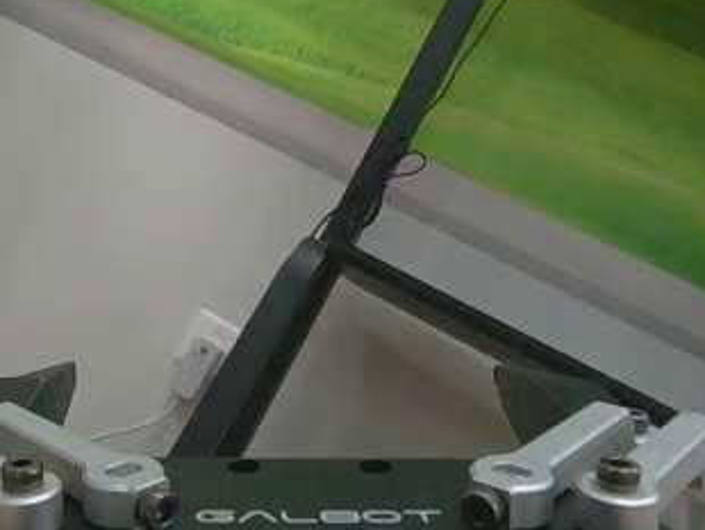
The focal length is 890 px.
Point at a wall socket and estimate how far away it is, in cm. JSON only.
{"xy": [196, 362], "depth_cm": 124.3}
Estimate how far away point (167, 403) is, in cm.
127.8
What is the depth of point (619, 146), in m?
1.233
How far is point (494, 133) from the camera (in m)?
1.269
